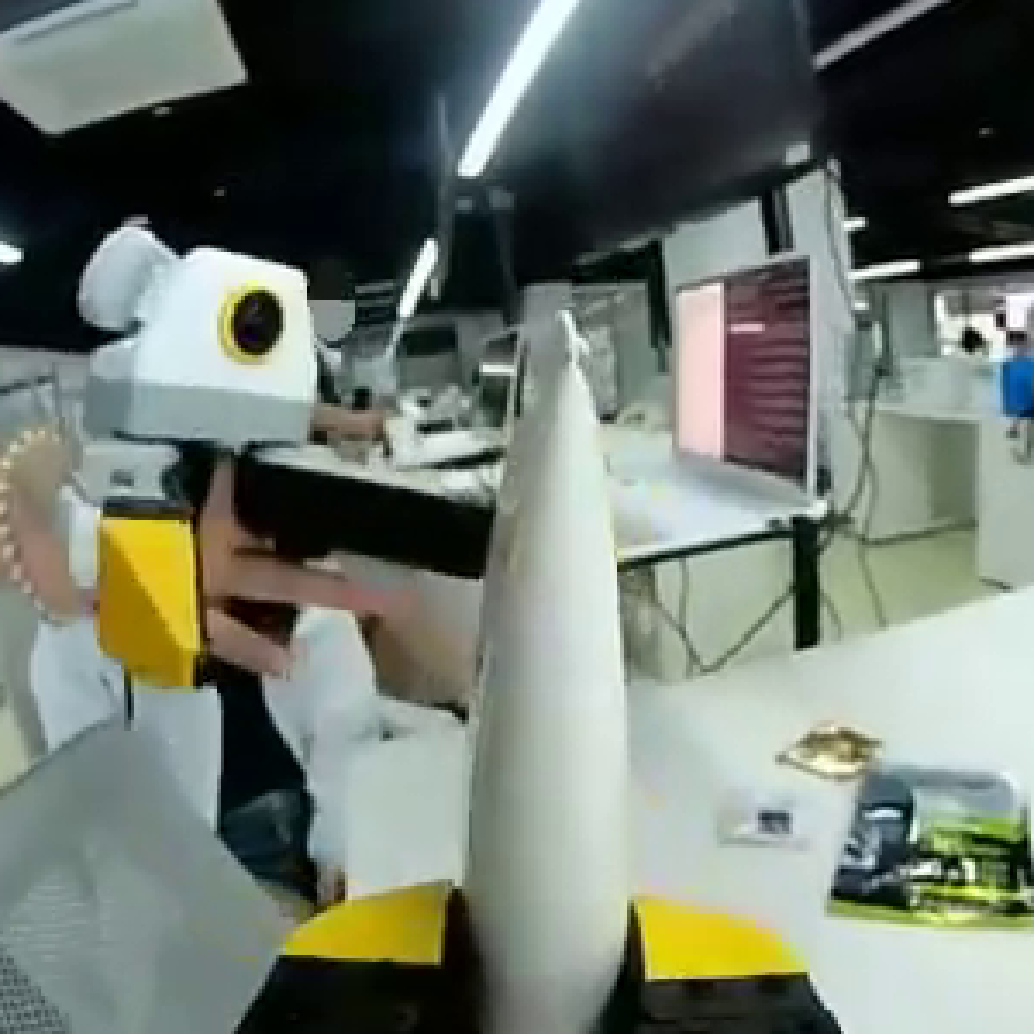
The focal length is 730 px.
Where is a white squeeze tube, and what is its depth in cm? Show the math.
Pixel: (549, 770)
Opposite edges: (470, 808), (625, 808)
Size in the image = 625 - 470 = 155 px
Real size ~ 2.1 cm
Depth = focal length * real size / size in the image = 730 * 2.1 / 155 = 9.9 cm
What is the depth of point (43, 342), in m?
4.549
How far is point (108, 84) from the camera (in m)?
1.987
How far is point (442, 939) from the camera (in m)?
0.089
